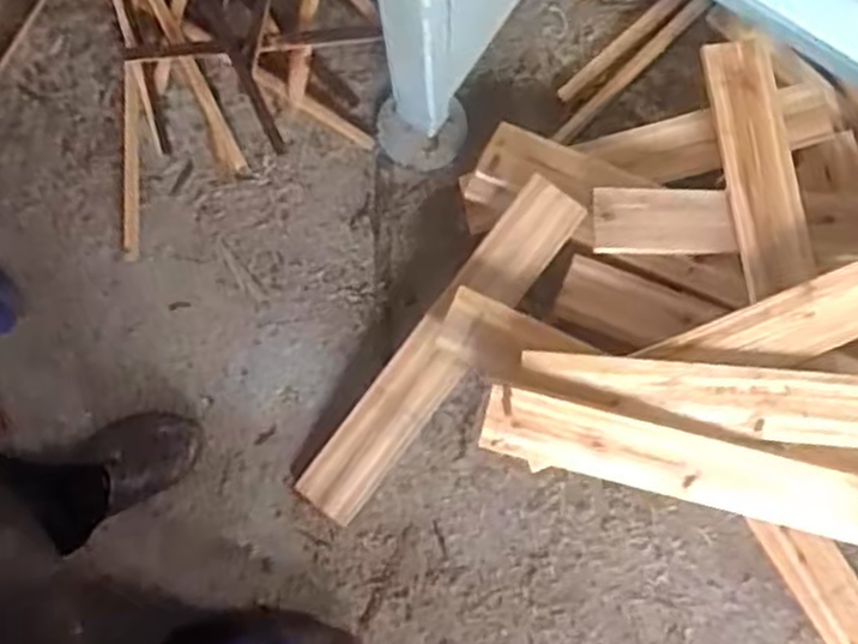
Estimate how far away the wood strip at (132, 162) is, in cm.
116.2
